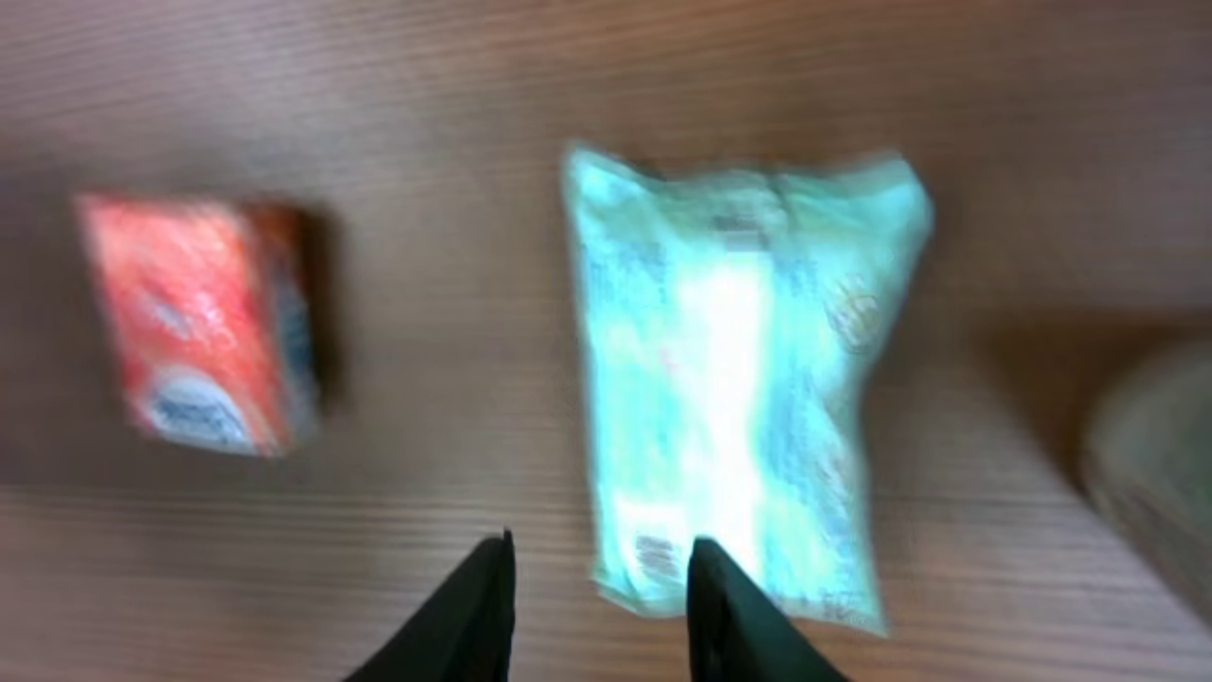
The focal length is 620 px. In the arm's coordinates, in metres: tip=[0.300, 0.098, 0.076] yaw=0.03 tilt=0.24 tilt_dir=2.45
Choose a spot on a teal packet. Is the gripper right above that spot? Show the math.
Teal packet: pixel (743, 271)
Where the gripper would land: (648, 411)
Error right in the picture ≈ 0.021 m
Error up in the picture ≈ 0.037 m
Picture right, in the arm's axes = (cos(yaw), sin(yaw)) = (cos(0.03), sin(0.03)) = (1.000, 0.030)
Picture up, in the arm's axes = (-sin(yaw), cos(yaw)) = (-0.030, 1.000)
Move = error right × picture right + error up × picture up = 0.021 × (1.000, 0.030) + 0.037 × (-0.030, 1.000) = (0.020, 0.038) m
Target = tip + move = (0.300, 0.098) + (0.020, 0.038) = (0.320, 0.136) m
Distance to move = √(0.020² + 0.038²) = 0.043 m
Lined up (within 0.02 m)? 0.043 ≥ 0.02, so no
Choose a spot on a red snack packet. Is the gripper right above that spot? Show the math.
Red snack packet: pixel (196, 258)
Where the gripper would land: (648, 411)
Error right in the picture ≈ -0.127 m
Error up in the picture ≈ 0.036 m
Picture right, in the arm's axes = (cos(yaw), sin(yaw)) = (cos(0.03), sin(0.03)) = (1.000, 0.030)
Picture up, in the arm's axes = (-sin(yaw), cos(yaw)) = (-0.030, 1.000)
Move = error right × picture right + error up × picture up = -0.127 × (1.000, 0.030) + 0.036 × (-0.030, 1.000) = (-0.128, 0.032) m
Target = tip + move = (0.300, 0.098) + (-0.128, 0.032) = (0.172, 0.130) m
Distance to move = √((-0.128)² + 0.032²) = 0.132 m
Lined up (within 0.02 m)? 0.132 ≥ 0.02, so no
